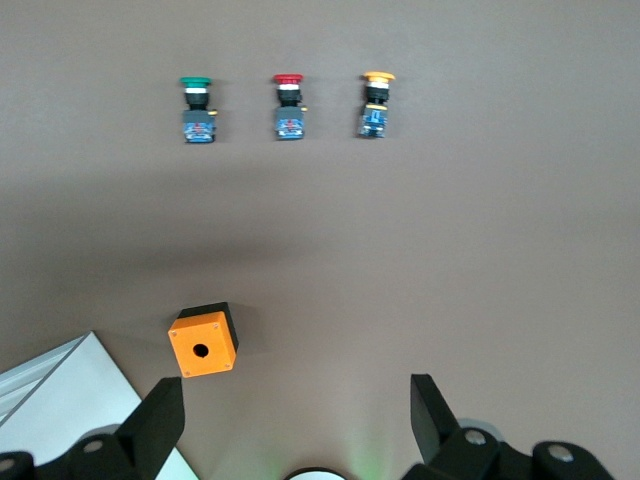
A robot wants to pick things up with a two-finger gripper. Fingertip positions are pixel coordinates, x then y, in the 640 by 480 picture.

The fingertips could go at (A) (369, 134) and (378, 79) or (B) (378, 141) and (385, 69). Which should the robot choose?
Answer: B

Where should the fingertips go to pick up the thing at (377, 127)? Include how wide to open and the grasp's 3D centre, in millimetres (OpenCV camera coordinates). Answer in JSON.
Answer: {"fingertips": [[354, 104], [393, 107]], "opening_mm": 50, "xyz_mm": [67, -176, 499]}

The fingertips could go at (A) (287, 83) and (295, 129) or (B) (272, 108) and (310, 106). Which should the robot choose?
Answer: B

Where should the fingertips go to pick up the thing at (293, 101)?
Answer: [[269, 107], [313, 106]]

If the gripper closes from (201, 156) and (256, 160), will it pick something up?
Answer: No

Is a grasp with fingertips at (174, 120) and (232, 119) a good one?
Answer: Yes

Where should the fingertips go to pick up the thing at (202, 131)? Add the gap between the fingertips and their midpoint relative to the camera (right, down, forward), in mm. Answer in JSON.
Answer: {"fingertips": [[179, 110], [226, 112]], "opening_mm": 59, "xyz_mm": [-152, -166, 492]}

